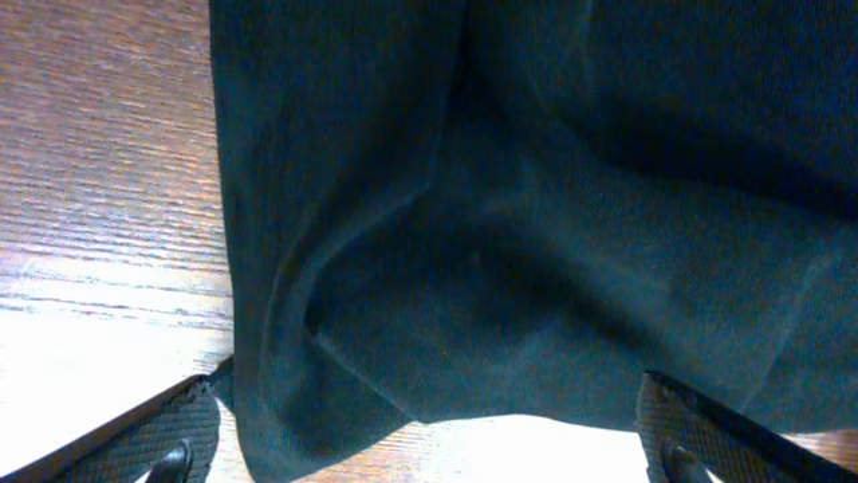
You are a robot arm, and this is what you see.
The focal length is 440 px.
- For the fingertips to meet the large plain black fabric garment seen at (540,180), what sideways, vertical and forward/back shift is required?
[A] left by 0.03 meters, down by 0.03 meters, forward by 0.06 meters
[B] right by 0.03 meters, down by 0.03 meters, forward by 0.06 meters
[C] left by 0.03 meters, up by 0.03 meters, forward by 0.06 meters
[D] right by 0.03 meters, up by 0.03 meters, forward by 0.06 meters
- D
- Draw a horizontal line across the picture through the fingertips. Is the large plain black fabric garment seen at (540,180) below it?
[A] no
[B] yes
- A
